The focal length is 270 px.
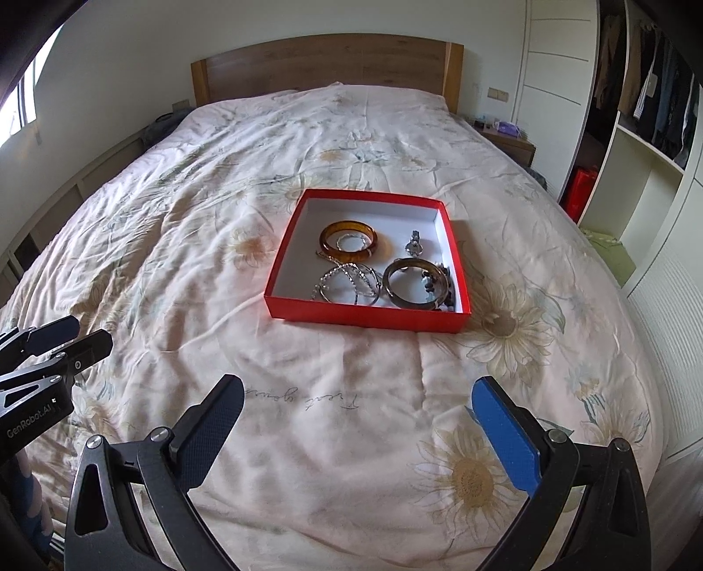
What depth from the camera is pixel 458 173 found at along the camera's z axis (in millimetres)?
514

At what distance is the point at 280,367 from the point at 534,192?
60.0 centimetres

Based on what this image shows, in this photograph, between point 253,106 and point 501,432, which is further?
point 253,106

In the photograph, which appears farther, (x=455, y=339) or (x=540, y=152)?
(x=540, y=152)

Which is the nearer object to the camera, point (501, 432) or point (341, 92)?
point (501, 432)

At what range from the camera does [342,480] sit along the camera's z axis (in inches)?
6.59

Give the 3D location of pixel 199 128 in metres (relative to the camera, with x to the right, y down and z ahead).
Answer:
(-0.828, -0.893, 1.022)

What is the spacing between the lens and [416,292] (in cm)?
30.9

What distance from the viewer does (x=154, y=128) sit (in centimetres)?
122.2

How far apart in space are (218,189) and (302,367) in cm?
44.5

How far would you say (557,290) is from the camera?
0.294 meters

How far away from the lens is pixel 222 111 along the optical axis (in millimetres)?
1100

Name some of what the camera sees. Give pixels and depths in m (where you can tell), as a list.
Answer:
- red box (365, 314): 0.260 m
- amber bangle (348, 240)
- bedside table (512, 141): 1.309 m
- bed (220, 220): 0.406 m
- dark bangle (415, 282)
- wooden headboard (325, 66)

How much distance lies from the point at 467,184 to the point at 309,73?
1.583 metres

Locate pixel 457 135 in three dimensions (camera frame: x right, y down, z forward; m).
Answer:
(0.356, -0.591, 0.805)

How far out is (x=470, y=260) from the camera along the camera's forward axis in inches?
13.19

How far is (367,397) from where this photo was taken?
0.222m

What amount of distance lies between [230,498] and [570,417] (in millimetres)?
325
